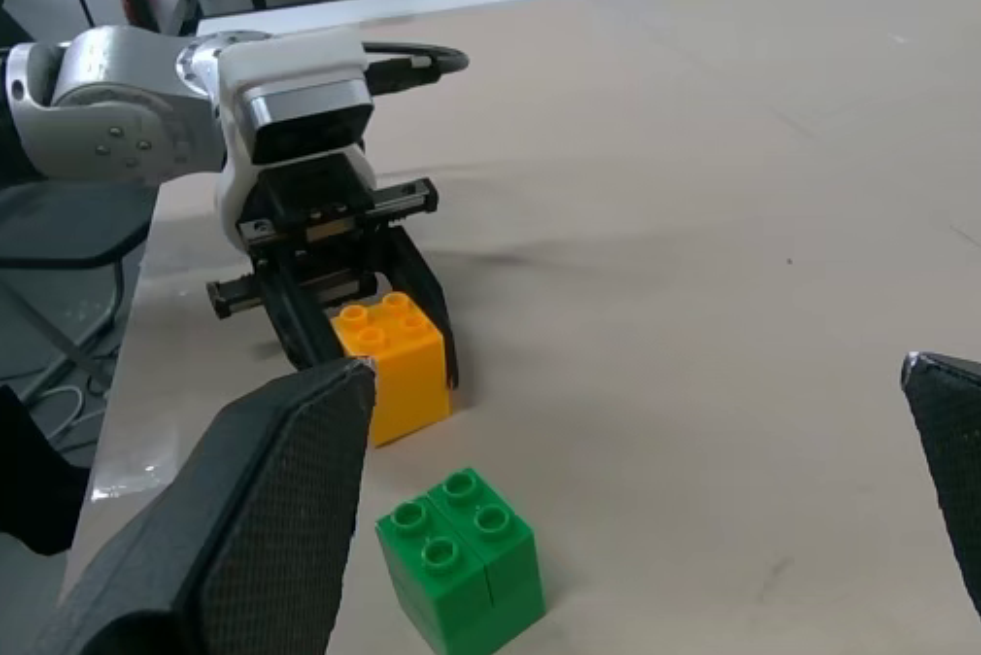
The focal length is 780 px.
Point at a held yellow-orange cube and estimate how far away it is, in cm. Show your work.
Pixel: (393, 364)
Endpoints: (378, 301), (420, 428)
Apparent size = sqrt((420 - 378)**2 + (428 - 301)**2) = 134 px
Actual size ~ 4.8 cm
Depth = focal length * actual size / apparent size = 780 * 4.8 / 134 = 27.9 cm
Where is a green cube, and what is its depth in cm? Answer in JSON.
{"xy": [457, 566], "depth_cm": 18.8}
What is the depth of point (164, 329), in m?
0.34
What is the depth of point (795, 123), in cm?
49.3
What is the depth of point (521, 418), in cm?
28.0
